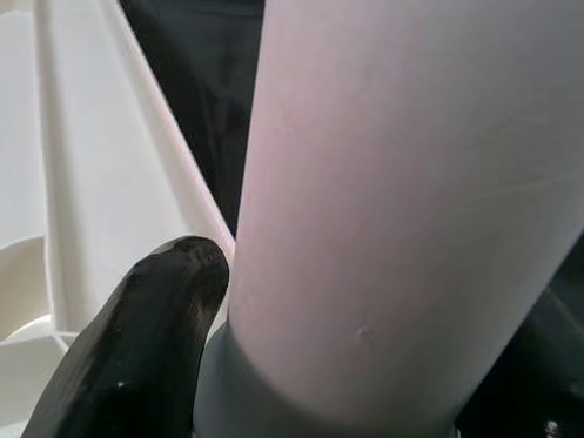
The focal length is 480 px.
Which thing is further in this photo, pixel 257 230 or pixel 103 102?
pixel 103 102

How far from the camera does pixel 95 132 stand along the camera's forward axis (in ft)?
0.774

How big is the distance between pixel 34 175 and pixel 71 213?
35 millimetres

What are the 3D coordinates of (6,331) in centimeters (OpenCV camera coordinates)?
(-8.9, 3.5, 14.5)

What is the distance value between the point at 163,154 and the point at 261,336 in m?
0.190

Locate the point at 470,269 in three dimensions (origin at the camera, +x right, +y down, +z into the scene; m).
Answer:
(0.019, 0.005, 0.051)

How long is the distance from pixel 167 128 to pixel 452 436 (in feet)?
0.698

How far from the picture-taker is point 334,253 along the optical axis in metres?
0.052

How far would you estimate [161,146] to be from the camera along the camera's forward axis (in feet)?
0.785

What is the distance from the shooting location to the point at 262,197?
57mm

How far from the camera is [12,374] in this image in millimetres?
124

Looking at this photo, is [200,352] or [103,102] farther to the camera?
[103,102]

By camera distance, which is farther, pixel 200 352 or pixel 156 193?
pixel 156 193

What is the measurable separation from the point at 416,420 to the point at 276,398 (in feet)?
0.060

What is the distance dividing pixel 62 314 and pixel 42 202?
0.224 feet

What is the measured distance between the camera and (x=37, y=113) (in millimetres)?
242

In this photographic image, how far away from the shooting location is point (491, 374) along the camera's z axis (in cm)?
6.3

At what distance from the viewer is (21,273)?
15.5cm

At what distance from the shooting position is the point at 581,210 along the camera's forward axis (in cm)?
5.3

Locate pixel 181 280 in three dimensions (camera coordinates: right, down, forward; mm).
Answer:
(-16, 9, 70)
